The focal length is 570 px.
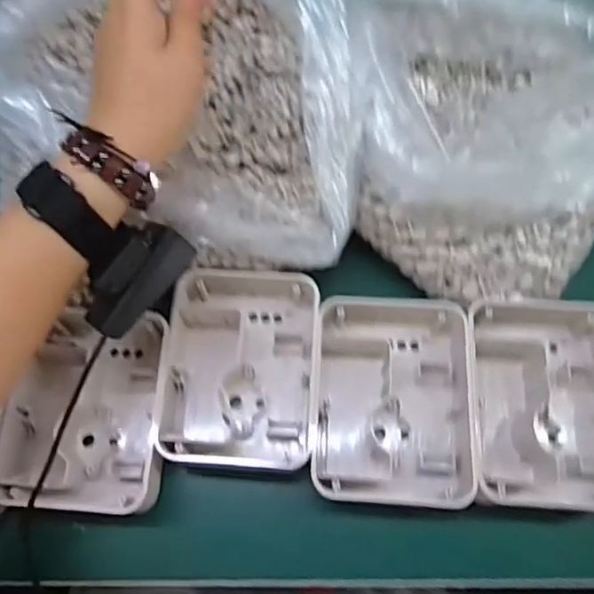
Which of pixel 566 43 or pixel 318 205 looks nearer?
pixel 318 205

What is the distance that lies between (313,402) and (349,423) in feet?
0.149

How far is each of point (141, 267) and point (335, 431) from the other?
0.568ft

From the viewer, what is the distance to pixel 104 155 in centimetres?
28.6

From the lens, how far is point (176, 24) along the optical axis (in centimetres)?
30.5

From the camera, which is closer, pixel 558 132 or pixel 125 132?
pixel 125 132

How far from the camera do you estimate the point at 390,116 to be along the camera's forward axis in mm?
371

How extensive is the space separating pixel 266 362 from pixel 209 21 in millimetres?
260

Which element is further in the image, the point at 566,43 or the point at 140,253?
the point at 566,43

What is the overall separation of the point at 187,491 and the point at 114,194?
21.2cm

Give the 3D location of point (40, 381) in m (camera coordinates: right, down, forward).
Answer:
(-0.176, 0.058, 0.381)

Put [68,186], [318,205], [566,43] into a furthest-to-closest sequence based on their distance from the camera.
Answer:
[566,43]
[318,205]
[68,186]

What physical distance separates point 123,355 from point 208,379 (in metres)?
0.063

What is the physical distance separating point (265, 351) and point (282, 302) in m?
0.038

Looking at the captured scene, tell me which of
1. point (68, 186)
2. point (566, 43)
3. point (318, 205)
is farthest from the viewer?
point (566, 43)

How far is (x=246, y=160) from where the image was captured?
397mm

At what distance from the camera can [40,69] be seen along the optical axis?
14.48 inches

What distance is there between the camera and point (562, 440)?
384 mm

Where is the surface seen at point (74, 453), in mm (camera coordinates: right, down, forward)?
(-150, 105, 374)

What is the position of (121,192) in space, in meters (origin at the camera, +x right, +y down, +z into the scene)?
(-0.093, -0.055, 0.294)

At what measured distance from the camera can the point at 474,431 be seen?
354 millimetres

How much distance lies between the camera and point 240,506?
399 millimetres

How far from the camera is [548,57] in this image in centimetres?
43.1
